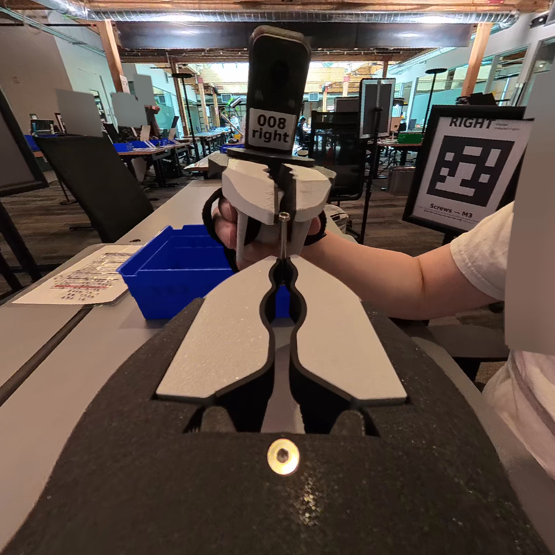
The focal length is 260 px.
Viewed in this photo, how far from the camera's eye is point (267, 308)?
0.305 ft

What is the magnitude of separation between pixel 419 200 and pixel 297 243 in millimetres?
752

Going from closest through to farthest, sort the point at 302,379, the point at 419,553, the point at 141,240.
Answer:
the point at 419,553 < the point at 302,379 < the point at 141,240

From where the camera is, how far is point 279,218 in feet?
0.383

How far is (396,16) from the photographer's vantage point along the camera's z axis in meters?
4.535

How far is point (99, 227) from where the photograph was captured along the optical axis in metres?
1.077

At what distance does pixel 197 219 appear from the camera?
3.373 feet

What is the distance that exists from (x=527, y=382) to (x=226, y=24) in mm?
6832

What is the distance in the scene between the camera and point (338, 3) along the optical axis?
14.873 ft

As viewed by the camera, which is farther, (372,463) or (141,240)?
(141,240)

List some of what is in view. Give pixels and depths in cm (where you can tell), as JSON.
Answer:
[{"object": "blue bin", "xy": [177, 266]}, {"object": "black chair", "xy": [93, 179], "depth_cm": 111.0}, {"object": "framed sign", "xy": [465, 172], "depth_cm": 64.3}, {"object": "laminated sheet", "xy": [83, 280], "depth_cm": 58.1}, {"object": "grey table", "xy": [73, 378], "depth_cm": 35.4}]

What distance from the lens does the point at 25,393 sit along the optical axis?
1.104 ft

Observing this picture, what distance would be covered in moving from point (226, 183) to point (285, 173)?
0.046 m

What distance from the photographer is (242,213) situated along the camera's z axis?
0.145 metres

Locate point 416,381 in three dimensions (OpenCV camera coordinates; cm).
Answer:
(3.7, 2.7, 6.7)

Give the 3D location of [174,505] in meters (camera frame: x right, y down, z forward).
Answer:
(-0.017, 0.038, 0.044)

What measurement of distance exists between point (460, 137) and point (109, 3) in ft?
20.885

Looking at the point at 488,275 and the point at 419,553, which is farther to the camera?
the point at 488,275
